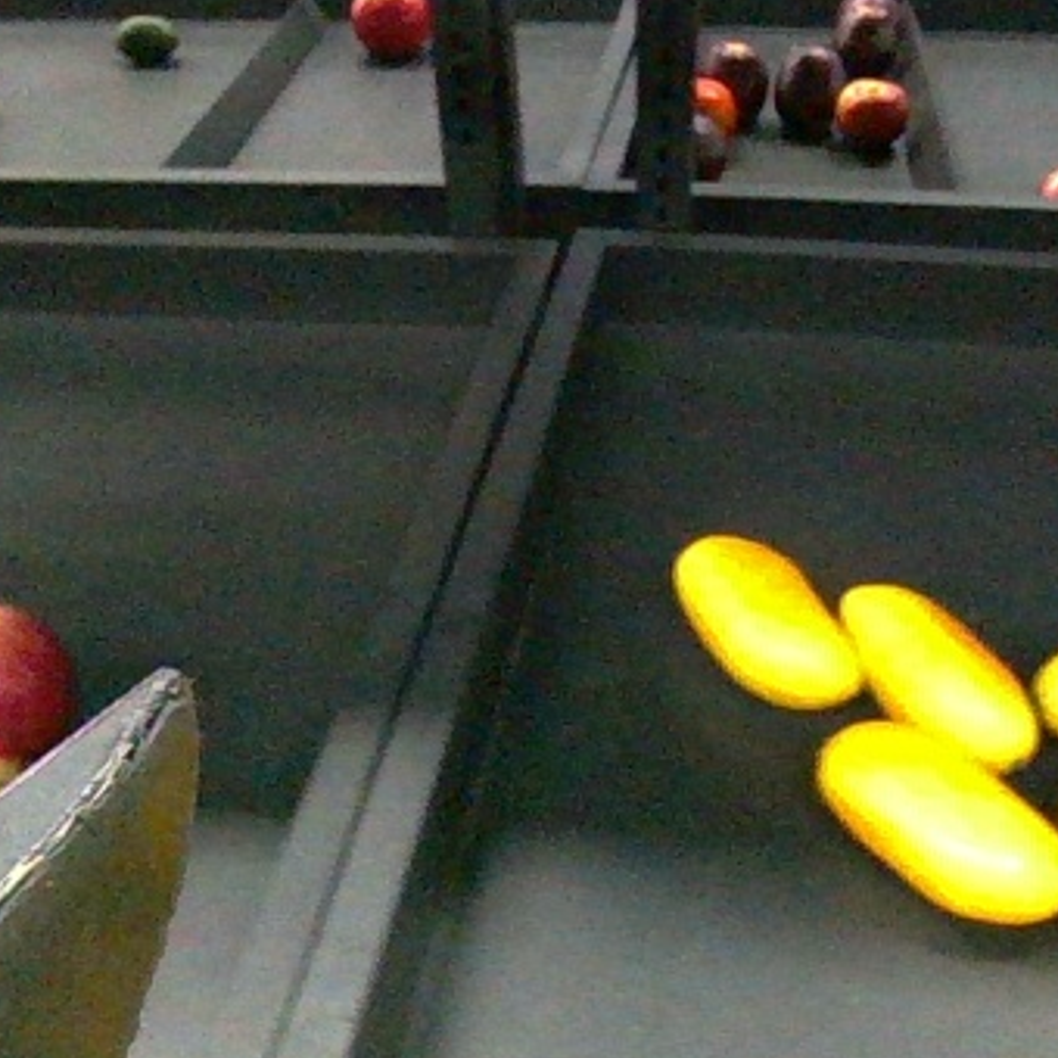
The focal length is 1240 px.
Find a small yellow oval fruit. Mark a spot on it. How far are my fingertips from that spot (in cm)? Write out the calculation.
Where the fingertips would meet: at (698, 725), depth ≈ 10.0 cm
Small yellow oval fruit: at (935, 813), depth ≈ 52.4 cm
Ahead = object depth - fingertip depth = 52.4 - 10.0 = 42.4 cm
Right of the fingertips ≈ 13.4 cm
Down from the fingertips ≈ 13.3 cm
Distance = sqrt(ahead^2 + right^2 + down^2) = sqrt(42.4^2 + 13.4^2 + 13.3^2) = 46.4 cm
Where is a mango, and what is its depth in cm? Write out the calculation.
Pixel: (757, 611)
Edges: (703, 538), (825, 708)
Size in pixels = sqrt((825 - 703)^2 + (708 - 538)^2) = 209 px
True size ≈ 11.3 cm
Distance = focal length * true size / size in pixels = 1240 * 11.3 / 209 = 67.0 cm
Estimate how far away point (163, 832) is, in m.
0.09
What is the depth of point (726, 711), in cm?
63.7
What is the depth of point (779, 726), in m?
0.63
